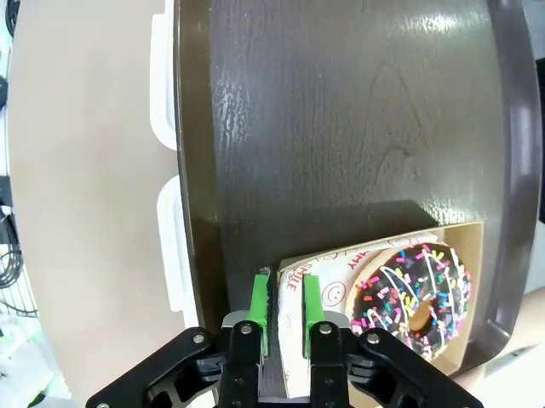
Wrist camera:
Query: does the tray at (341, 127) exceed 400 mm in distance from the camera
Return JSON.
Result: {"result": false}
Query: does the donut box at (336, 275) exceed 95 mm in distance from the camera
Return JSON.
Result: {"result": true}
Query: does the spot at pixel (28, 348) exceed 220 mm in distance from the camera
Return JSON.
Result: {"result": true}
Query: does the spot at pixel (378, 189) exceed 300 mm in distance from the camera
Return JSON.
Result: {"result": false}
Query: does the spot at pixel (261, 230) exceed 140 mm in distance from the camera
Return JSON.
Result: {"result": true}
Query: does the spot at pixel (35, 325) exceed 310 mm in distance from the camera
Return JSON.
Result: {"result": true}
